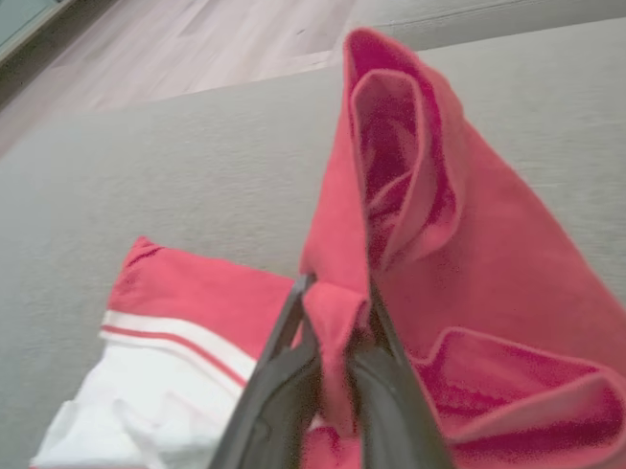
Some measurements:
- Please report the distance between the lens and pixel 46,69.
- roughly 2.103 m
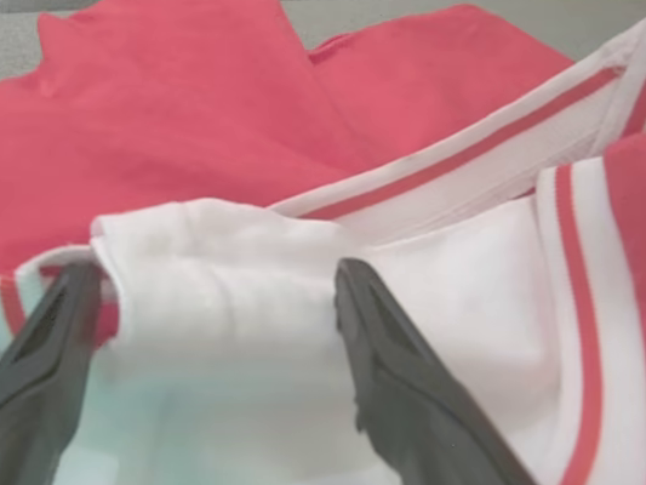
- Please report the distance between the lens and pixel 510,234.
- roughly 0.148 m
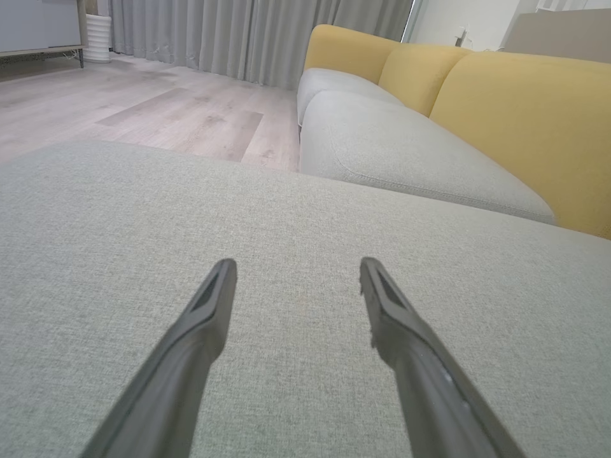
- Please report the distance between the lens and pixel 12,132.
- roughly 1.176 m
